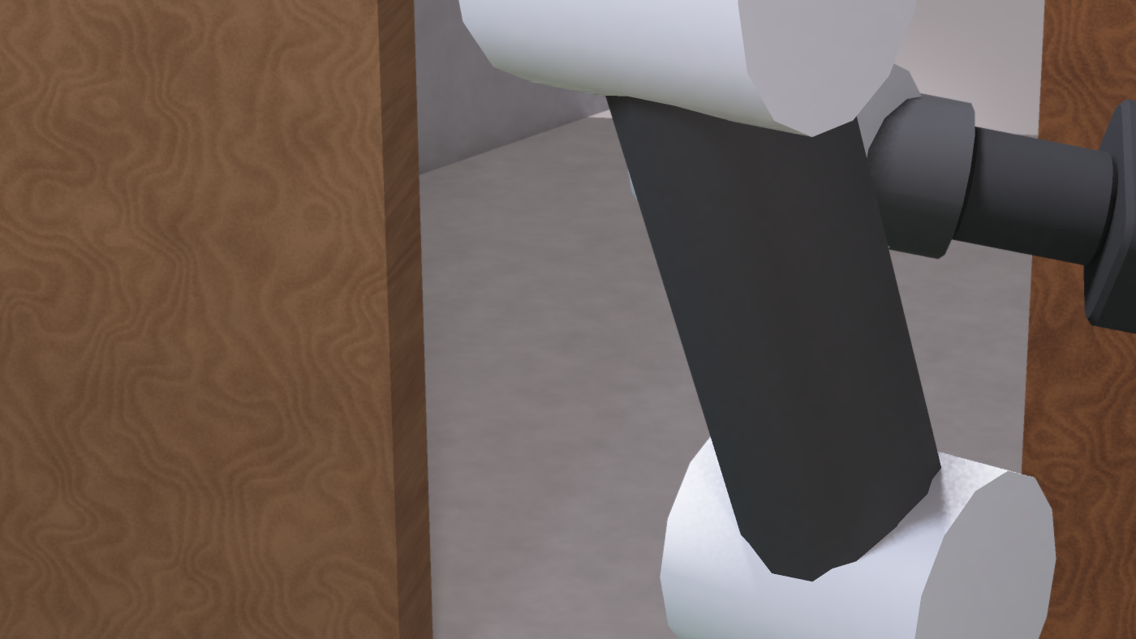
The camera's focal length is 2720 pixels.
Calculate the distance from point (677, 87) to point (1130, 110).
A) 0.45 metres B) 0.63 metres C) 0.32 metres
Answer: A) 0.45 metres
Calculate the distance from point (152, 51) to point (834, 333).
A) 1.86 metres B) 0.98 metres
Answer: A) 1.86 metres
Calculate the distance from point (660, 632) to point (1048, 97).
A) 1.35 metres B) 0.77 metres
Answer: B) 0.77 metres
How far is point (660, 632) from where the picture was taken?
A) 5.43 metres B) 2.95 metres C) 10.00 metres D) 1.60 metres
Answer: B) 2.95 metres
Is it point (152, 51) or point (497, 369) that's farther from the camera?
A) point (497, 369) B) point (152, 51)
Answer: A) point (497, 369)
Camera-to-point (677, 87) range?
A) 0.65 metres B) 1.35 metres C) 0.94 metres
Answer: A) 0.65 metres
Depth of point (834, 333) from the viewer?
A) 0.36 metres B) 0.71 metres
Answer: B) 0.71 metres
